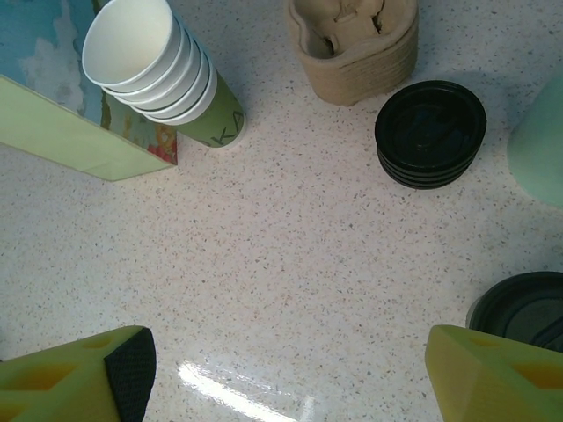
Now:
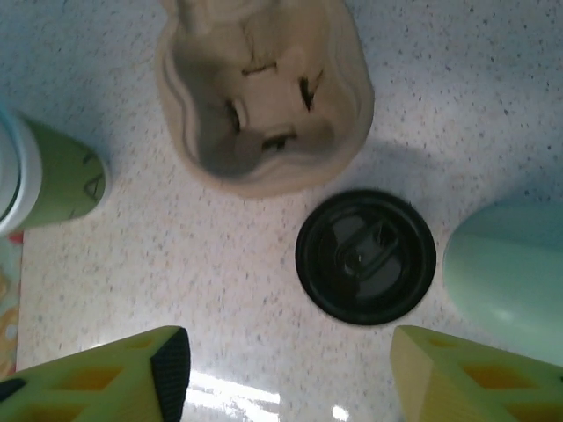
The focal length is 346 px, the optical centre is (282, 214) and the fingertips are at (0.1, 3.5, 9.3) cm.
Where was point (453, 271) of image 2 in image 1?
[519, 161]
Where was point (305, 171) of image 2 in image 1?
[373, 44]
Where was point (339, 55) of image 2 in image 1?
out of view
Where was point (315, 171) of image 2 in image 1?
[379, 43]
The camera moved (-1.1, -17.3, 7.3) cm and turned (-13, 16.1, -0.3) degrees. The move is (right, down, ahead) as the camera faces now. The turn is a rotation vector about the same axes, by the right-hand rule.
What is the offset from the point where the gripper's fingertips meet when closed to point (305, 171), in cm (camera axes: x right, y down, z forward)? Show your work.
Match in image 1: (373, 44)
Lens distortion: small
Without the rotation = (373, 44) rotated by (13, -16.1, 0.3) degrees = (281, -59)
Parallax in y = -59 − 171 = -230 px
Pixels from centre = -59 − 214 = -273 px
Depth = (focal length × move down − pixels from centre × move ahead) / parallax = (346 × (-17.3) − (-273) × 7.3) / (-230) = (-5985.8 − (-1992.9)) / (-230) = -3992.9 / (-230) = 17.4 cm
Right of the camera = (x − centre x) × depth / focal length = (305 − 282) × 17.4 / 346 = 1.2 cm
Down from the camera = (y − centre y) × depth / focal length = (171 − 214) × 17.4 / 346 = -2.2 cm
Offset = (right, down, depth) − fingertips = (1.2, -2.2, 17.4) − (0.1, 3.5, 9.3) = (1.1, -5.7, 8.1) cm
Between the fingers? no
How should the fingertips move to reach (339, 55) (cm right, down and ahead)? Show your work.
Match in image 1: out of view, so can't triangulate
Depth ≈ 17.3 cm
Right of the camera = (x − centre x) × depth / focal length = (339 − 282) × 17.3 / 346 = 2.9 cm
Down from the camera = (y − centre y) × depth / focal length = (55 − 214) × 17.3 / 346 = -8.0 cm
Offset = (right, down, depth) − fingertips = (2.9, -8.0, 17.3) − (0.1, 3.5, 9.3) = (2.8, -11.5, 8.0) cm
Between the fingers? no
